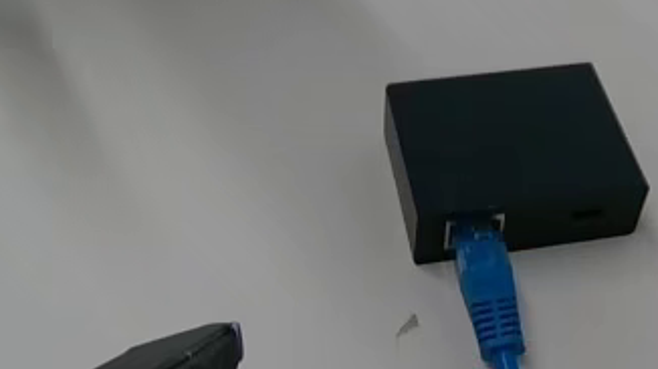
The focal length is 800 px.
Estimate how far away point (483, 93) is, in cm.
20.1
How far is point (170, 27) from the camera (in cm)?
23.2
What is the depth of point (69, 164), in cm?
20.2
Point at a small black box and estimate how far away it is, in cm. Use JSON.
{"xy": [523, 148], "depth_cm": 19.1}
